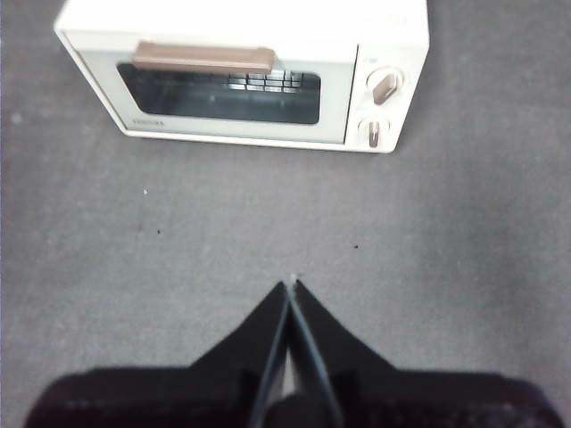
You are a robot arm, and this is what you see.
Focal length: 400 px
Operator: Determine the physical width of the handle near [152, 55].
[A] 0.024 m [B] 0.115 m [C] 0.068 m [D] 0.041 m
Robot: [A]
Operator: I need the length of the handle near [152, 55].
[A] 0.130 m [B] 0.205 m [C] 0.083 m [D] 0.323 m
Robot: [A]
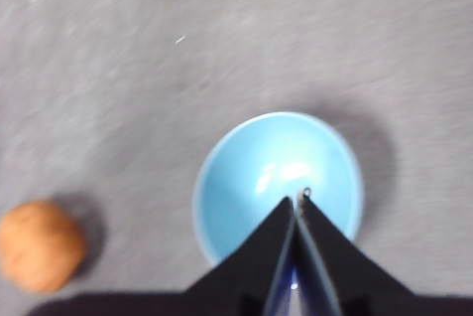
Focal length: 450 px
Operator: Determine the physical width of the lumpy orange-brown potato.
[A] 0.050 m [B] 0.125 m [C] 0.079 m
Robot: [C]
